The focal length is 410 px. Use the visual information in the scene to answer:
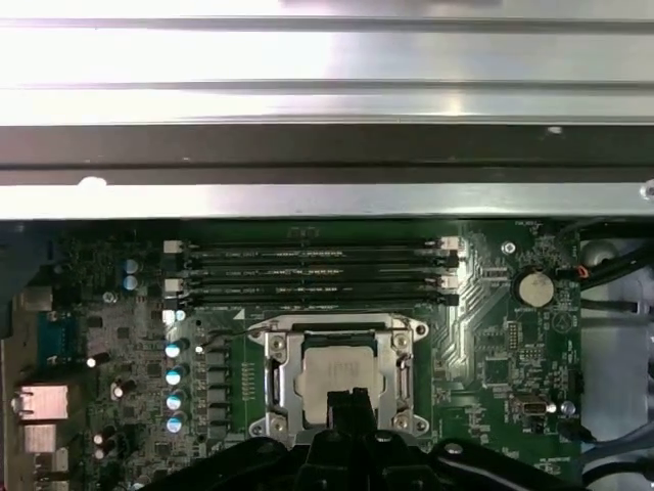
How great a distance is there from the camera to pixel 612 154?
0.269ft

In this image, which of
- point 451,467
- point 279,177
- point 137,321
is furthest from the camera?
point 137,321

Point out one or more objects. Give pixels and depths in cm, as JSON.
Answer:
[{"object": "coin battery", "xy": [534, 288], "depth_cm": 22.9}, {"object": "cpu cover", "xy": [277, 371], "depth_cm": 22.6}]

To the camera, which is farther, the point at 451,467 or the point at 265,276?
the point at 265,276

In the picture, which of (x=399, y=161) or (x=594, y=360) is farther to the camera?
(x=594, y=360)

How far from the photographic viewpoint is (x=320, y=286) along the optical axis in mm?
229

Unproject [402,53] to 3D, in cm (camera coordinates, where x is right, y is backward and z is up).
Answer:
(4.9, -25.6, 12.5)

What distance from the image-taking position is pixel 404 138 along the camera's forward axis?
0.266ft

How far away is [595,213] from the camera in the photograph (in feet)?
0.273

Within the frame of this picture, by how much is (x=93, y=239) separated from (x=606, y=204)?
0.237 m

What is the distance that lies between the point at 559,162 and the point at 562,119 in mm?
222

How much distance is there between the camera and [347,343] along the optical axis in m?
0.226

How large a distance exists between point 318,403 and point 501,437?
11.0cm

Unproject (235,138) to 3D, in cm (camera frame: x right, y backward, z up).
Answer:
(-1.8, -8.0, 2.2)

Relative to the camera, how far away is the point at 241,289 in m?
0.228

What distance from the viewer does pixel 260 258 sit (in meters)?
0.228

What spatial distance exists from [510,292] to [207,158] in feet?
0.680

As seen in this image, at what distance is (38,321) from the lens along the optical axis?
8.41 inches
